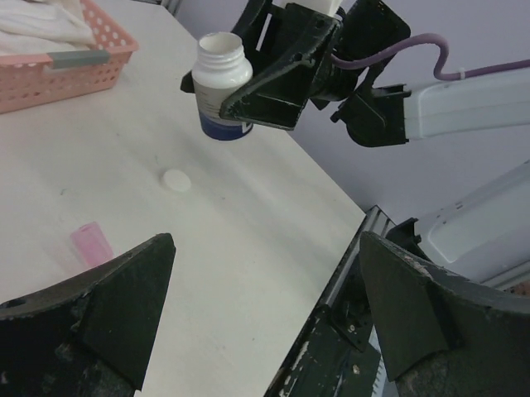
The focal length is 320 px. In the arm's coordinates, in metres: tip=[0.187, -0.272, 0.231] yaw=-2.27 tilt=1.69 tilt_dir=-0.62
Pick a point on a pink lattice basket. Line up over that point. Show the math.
Pink lattice basket: pixel (39, 78)
Where the gripper would land: (124, 380)
Error right in the image ≈ -0.197 m
Error up in the image ≈ 0.255 m
Image right, in the arm's axes = (cos(yaw), sin(yaw)) = (cos(-2.27), sin(-2.27)) = (-0.644, -0.765)
Image up, in the arm's axes = (-sin(yaw), cos(yaw)) = (0.765, -0.644)
Move = error right · image right + error up · image up = -0.197 · (-0.644, -0.765) + 0.255 · (0.765, -0.644) = (0.322, -0.014) m
New position = tip + move = (0.187, -0.272) + (0.322, -0.014) = (0.509, -0.286) m
Distance to move = √(0.322² + (-0.014)²) = 0.322 m
Lined up already (within 0.02 m)? 0.322 ≥ 0.02, so no
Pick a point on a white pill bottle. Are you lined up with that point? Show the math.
White pill bottle: pixel (221, 70)
Where the gripper would land: (124, 380)
Error right in the image ≈ -0.040 m (measured parallel to the ground, though from here the point appears right of the landing spot)
Error up in the image ≈ 0.150 m
Image right, in the arm's axes = (cos(yaw), sin(yaw)) = (cos(-2.27), sin(-2.27)) = (-0.644, -0.765)
Image up, in the arm's axes = (-sin(yaw), cos(yaw)) = (0.765, -0.644)
Move = error right · image right + error up · image up = -0.040 · (-0.644, -0.765) + 0.150 · (0.765, -0.644) = (0.141, -0.066) m
New position = tip + move = (0.187, -0.272) + (0.141, -0.066) = (0.328, -0.338) m
Distance to move = √(0.141² + (-0.066)²) = 0.156 m
Lined up (within 0.02 m)? 0.156 ≥ 0.02, so no
